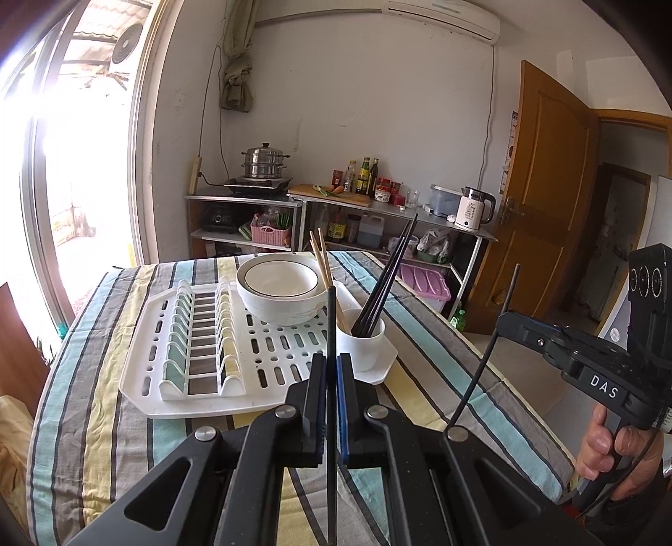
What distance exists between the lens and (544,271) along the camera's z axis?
1397 mm

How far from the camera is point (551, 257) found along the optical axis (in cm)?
133.7

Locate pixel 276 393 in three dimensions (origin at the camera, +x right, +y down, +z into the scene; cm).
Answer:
(-6.9, 12.2, 29.7)

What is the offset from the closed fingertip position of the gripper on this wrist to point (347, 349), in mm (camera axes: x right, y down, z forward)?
(19, 37, 198)

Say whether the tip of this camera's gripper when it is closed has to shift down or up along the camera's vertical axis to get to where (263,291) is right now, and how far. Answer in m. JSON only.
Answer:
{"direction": "up", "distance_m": 0.039}

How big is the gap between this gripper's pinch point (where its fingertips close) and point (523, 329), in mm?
134

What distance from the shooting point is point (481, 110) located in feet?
4.044

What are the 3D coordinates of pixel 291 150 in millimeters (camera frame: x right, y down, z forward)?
(-286, -994, 1579)

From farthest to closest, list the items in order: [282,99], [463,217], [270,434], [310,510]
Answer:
[282,99] → [463,217] → [310,510] → [270,434]

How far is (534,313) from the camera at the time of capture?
61.60 inches

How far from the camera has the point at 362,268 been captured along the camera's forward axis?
66.0cm

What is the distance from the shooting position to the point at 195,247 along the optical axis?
1541mm

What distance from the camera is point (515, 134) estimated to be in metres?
1.027

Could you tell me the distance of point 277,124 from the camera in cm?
148.8

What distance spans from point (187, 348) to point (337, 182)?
5.069 feet

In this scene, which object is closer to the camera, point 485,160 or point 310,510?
point 310,510

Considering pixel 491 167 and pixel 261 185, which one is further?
pixel 491 167

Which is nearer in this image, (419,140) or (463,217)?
(463,217)

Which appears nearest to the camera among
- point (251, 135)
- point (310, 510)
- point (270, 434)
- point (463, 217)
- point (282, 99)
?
point (270, 434)

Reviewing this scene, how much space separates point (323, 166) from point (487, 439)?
1.743 m

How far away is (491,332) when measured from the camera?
1.676m

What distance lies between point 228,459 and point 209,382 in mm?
269

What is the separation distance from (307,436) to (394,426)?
0.090 ft

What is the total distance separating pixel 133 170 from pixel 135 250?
1.545ft

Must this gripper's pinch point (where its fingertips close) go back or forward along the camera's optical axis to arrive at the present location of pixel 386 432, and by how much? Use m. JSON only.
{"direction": "back", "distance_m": 0.060}

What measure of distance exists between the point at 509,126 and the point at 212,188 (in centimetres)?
214.8

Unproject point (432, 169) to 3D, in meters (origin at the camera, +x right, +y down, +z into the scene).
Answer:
(0.681, -0.851, 1.519)
